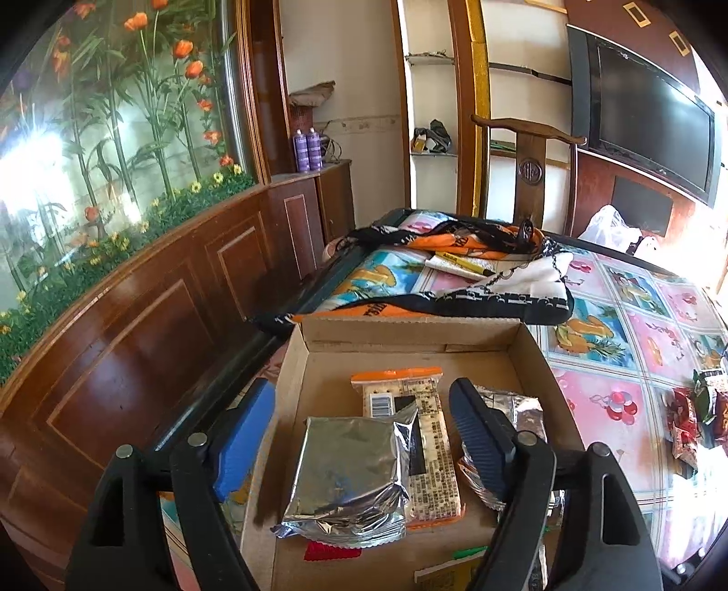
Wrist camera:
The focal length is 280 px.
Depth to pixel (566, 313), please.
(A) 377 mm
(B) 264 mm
B
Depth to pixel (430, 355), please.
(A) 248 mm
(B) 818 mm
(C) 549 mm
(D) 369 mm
A
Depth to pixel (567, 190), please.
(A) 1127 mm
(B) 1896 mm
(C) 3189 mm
A
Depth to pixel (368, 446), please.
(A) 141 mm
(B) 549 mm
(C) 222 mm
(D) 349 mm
A
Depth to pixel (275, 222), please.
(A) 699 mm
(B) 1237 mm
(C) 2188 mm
B
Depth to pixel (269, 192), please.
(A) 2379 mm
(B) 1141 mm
B
